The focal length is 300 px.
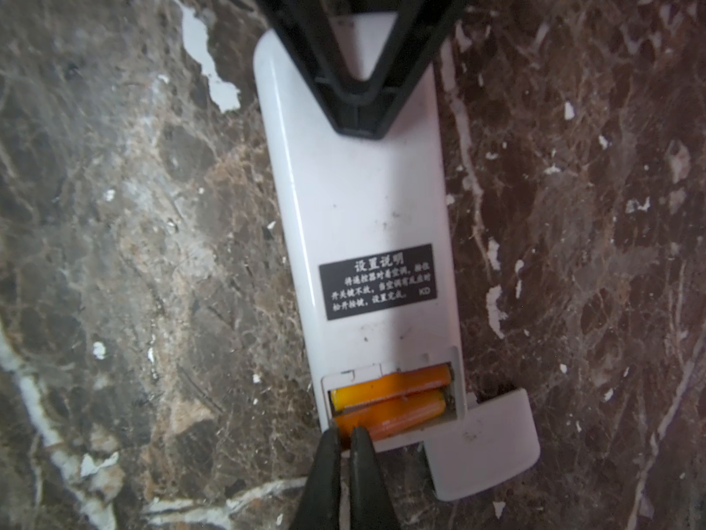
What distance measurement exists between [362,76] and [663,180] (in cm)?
14.1

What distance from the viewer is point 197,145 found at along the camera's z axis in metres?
0.098

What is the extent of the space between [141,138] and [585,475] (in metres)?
0.228

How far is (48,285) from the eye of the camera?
9.3cm

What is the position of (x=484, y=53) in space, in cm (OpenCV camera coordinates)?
(4.9, -7.3, 11.5)

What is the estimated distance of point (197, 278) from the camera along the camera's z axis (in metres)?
0.101

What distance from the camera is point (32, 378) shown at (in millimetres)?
94

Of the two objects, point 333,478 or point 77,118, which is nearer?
point 333,478

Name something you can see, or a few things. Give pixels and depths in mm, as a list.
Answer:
- remote control (362, 206): 92 mm
- loose white battery cover (486, 444): 123 mm

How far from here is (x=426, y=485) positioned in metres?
0.126

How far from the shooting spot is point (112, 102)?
9.2cm

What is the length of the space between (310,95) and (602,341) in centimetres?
15.5

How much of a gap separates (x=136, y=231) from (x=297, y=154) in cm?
6.0

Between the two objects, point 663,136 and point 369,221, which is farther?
point 663,136

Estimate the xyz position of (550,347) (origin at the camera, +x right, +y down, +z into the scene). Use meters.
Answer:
(0.086, 0.034, 0.132)

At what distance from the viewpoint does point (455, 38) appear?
112 mm

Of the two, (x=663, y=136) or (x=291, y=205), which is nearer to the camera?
(x=291, y=205)

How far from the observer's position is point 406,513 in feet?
0.412
